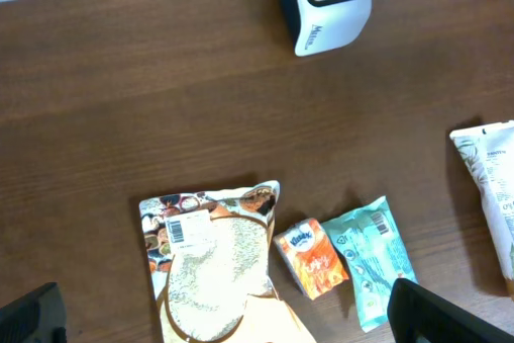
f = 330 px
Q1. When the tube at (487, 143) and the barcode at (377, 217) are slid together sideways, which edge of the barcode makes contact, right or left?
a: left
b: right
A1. b

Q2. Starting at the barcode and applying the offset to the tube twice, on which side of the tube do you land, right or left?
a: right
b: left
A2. a

